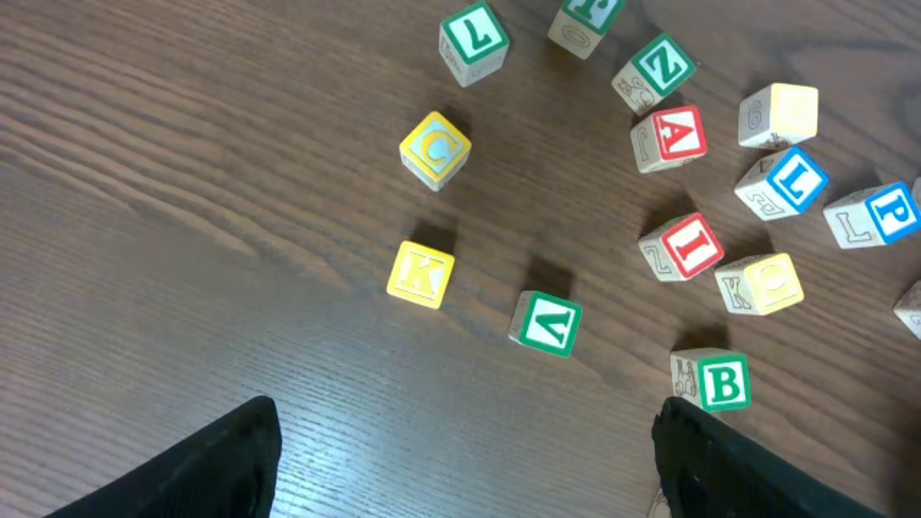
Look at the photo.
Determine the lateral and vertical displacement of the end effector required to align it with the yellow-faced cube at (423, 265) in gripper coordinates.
2.1 cm to the left, 4.2 cm down

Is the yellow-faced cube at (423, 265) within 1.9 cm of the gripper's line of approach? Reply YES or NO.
NO

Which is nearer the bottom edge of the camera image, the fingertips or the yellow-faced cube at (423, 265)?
the fingertips

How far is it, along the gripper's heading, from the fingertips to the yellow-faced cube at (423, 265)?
15.4 cm

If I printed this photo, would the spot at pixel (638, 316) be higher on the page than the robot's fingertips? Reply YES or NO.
YES

